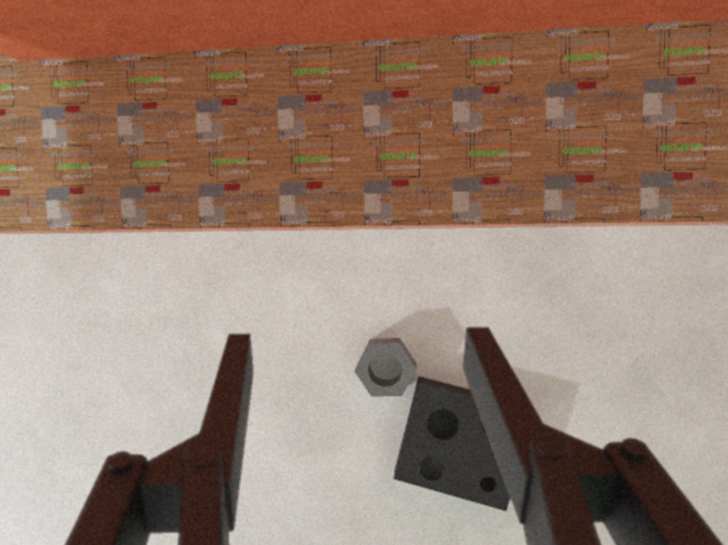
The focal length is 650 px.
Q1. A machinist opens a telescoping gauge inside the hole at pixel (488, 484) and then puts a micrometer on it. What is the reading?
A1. 0.012 m

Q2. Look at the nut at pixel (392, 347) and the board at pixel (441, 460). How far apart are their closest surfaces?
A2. 0.006 m

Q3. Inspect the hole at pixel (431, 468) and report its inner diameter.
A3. 0.018 m

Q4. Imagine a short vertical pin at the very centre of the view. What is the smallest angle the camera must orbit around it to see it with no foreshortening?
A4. 83 deg

